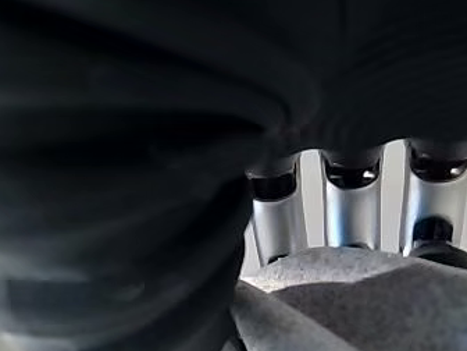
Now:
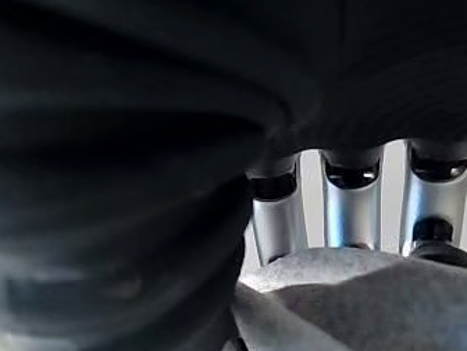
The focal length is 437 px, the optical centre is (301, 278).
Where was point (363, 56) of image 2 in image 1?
on the gripper
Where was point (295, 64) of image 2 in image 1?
on the gripper
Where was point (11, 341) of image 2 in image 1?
on the gripper
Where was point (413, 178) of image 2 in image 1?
on the gripper
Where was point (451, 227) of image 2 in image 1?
on the gripper
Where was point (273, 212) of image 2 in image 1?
on the gripper
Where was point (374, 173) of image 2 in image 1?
on the gripper
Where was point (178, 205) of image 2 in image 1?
on the gripper
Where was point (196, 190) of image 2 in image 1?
on the gripper
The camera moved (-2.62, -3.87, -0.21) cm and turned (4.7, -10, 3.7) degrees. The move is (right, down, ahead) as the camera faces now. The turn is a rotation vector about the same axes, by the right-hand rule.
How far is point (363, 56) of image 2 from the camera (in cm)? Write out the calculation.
Match in image 1: it moves with the camera, so can't triangulate
Estimated depth ≈ 6.4 cm
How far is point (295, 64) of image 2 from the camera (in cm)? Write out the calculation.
Match in image 1: it moves with the camera, so can't triangulate
Estimated depth ≈ 6.1 cm
